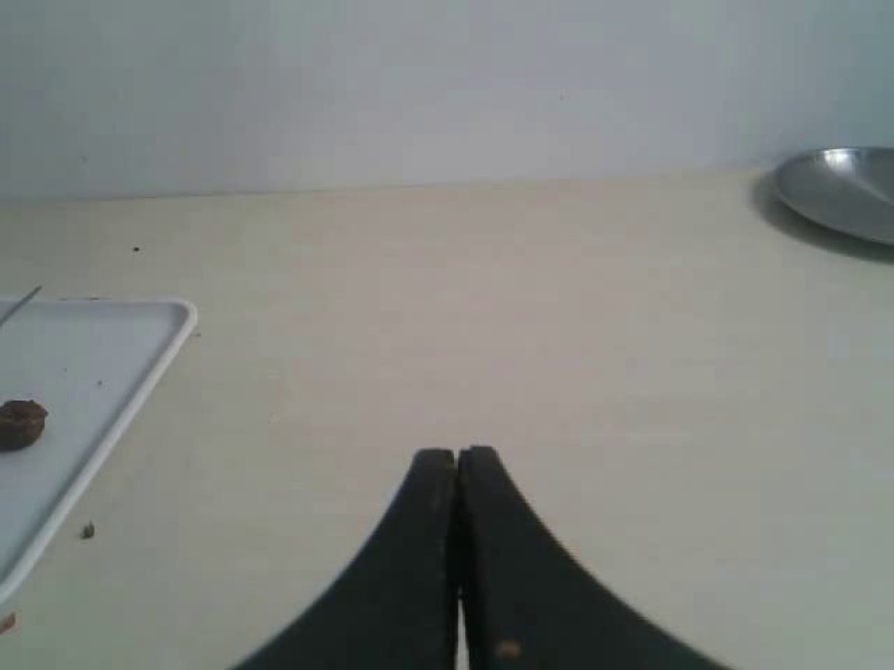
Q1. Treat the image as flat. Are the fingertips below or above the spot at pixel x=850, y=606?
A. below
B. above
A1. B

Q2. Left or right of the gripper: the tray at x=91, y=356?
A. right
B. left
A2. B

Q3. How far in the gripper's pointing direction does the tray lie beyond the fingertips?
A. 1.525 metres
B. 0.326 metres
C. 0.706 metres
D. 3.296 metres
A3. B

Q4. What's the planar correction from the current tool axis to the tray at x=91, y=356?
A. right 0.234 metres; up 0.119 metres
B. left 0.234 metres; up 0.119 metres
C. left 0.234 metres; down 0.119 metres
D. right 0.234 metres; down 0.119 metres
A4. C

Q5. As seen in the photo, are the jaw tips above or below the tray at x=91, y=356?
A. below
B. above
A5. A

